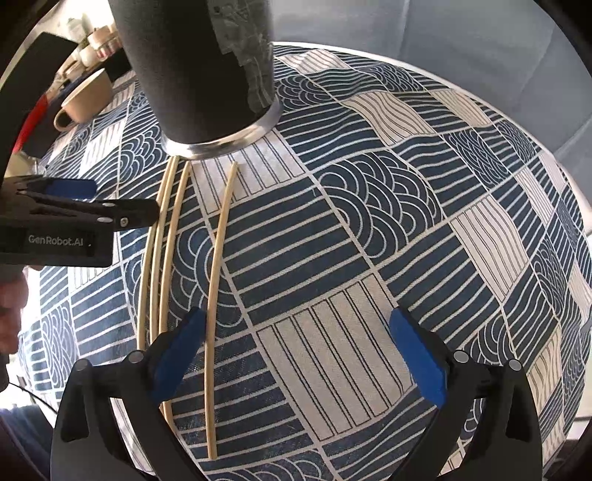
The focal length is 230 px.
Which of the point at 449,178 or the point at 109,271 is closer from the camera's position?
the point at 109,271

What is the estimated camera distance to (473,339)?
0.332ft

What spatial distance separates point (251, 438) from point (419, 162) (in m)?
0.218

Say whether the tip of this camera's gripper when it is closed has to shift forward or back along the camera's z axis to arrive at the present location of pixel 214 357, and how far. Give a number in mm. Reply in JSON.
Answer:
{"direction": "back", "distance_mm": 25}

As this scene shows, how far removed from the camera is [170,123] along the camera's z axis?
13.3 cm

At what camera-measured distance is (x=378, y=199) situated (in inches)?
5.46

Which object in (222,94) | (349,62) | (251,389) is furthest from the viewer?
(349,62)

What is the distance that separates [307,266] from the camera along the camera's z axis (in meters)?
0.123

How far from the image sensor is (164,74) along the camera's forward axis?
9.2cm

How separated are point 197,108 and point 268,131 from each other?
0.063 m

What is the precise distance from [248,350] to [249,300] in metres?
0.026

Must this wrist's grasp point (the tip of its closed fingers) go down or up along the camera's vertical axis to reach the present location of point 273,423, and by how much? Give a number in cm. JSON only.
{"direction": "down", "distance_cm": 5.4}

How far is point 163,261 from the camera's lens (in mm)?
126

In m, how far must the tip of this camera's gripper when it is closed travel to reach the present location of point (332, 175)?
0.089

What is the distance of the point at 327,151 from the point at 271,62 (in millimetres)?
82

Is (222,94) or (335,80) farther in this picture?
(335,80)

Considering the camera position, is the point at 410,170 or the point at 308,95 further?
the point at 308,95

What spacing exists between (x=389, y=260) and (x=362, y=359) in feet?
0.189

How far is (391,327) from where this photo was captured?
0.336ft

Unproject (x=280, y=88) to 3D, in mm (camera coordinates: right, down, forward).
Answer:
(-15, -162, 195)

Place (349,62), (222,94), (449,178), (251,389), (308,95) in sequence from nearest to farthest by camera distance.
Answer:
1. (251,389)
2. (222,94)
3. (449,178)
4. (308,95)
5. (349,62)

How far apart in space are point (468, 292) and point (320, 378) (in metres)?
0.106

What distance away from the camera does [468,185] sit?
0.479ft

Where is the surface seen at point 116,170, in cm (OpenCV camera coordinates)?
(-17.4, -7.3, 16.1)

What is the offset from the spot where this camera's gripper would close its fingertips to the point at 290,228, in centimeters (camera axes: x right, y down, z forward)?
(-0.4, -4.7, 0.3)

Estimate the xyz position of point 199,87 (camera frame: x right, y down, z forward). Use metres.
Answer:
(-0.059, -0.098, 0.107)

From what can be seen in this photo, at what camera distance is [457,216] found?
0.441 ft
